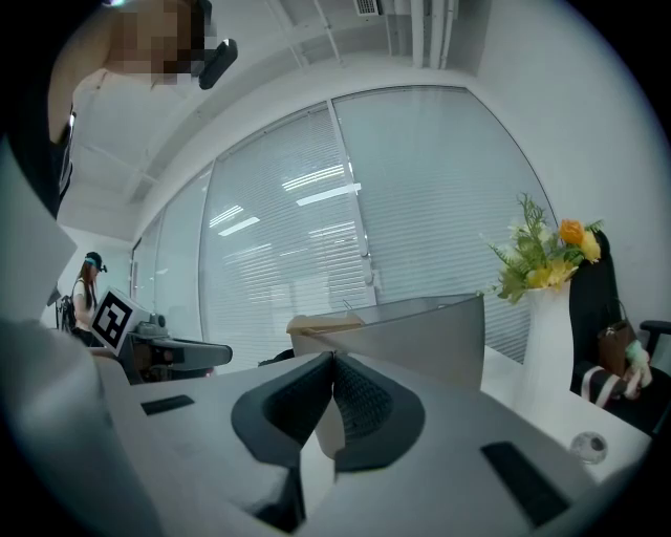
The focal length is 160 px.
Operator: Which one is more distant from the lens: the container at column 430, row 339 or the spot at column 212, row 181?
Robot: spot at column 212, row 181
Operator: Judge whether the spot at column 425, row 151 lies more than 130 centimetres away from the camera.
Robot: No.
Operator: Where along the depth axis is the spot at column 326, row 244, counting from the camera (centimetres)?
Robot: 67.8
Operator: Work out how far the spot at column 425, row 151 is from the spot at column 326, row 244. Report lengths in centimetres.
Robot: 68.1
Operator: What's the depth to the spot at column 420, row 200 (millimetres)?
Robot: 595
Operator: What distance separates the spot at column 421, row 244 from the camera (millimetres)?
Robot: 578
